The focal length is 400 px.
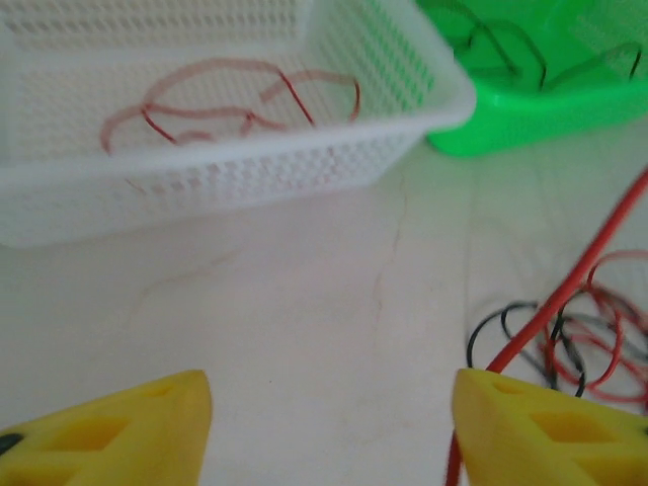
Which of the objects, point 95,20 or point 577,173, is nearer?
point 95,20

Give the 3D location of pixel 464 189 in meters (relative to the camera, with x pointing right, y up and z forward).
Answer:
(0.126, 0.048, 0.360)

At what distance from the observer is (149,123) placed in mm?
325

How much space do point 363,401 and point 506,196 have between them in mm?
233

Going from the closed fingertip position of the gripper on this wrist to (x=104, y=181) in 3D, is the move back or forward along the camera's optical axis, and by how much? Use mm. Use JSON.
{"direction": "forward", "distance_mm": 101}

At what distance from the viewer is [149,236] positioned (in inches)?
11.04

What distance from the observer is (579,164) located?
411 mm

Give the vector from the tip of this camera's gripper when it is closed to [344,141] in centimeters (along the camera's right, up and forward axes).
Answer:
(1.0, 9.1, 12.6)

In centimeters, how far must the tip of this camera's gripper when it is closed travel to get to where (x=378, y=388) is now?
17.2

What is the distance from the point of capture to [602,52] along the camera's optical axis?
0.506 meters

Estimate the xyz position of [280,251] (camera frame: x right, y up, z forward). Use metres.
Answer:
(-0.032, -0.007, 0.293)

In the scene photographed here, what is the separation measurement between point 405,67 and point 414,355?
214 mm

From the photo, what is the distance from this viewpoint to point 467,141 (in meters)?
0.346

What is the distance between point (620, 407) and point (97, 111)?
453 mm

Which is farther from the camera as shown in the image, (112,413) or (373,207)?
(373,207)

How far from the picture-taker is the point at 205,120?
34.0 centimetres

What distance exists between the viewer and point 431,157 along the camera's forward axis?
0.375m

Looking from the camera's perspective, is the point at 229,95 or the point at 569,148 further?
the point at 569,148

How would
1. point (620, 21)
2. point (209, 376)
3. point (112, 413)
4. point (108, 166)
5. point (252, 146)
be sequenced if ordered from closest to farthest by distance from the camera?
point (112, 413) < point (108, 166) < point (252, 146) < point (209, 376) < point (620, 21)

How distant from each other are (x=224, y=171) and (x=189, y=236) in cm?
8.1

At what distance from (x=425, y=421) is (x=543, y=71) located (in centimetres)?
45.3

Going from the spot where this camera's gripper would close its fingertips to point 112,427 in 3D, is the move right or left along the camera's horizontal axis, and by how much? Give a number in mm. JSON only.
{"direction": "left", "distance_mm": 41}

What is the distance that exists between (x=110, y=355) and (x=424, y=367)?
19.7cm

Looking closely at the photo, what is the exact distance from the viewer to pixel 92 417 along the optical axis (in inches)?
2.84

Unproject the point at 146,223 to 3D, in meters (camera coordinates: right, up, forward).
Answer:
(-0.123, 0.013, 0.273)

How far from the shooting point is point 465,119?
0.249 metres

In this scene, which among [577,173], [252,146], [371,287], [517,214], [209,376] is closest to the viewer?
[252,146]
